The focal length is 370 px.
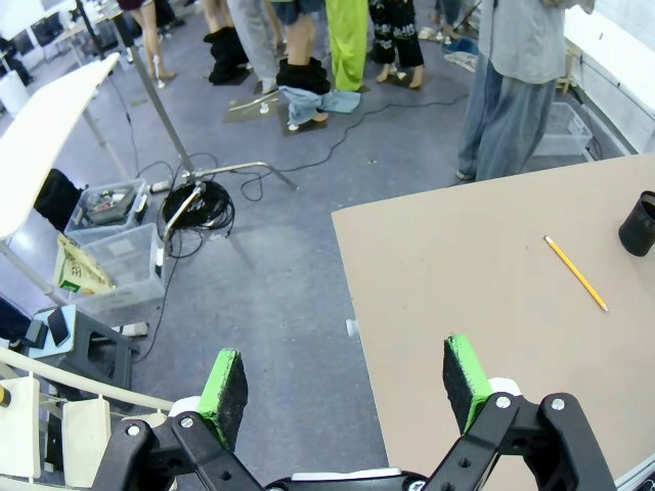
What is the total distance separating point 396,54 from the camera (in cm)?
230.4

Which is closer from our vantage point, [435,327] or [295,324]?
[435,327]

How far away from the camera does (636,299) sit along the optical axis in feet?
1.59

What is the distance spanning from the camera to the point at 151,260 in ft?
5.38

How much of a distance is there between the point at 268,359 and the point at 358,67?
1.86 metres

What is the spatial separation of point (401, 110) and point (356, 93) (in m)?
0.33

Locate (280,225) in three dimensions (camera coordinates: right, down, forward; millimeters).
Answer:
(-229, -121, 1832)

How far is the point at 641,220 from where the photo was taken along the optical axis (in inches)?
19.15

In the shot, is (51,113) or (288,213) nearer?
(51,113)

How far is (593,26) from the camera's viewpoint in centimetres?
114.6

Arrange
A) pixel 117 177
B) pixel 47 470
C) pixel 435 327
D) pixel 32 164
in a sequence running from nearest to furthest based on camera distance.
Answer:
pixel 435 327
pixel 32 164
pixel 47 470
pixel 117 177

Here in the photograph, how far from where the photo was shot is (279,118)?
236.0 centimetres

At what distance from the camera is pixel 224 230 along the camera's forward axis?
6.119 feet

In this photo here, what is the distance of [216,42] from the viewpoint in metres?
2.57

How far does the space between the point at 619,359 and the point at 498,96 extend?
3.850 ft

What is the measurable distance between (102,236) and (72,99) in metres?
0.81

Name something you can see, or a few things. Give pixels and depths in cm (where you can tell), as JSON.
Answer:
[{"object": "yellow pencil", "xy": [575, 272], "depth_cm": 53.3}, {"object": "black mesh pen holder", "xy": [640, 224]}]

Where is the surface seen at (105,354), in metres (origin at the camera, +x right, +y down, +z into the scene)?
(-1.074, 0.508, 1.532)
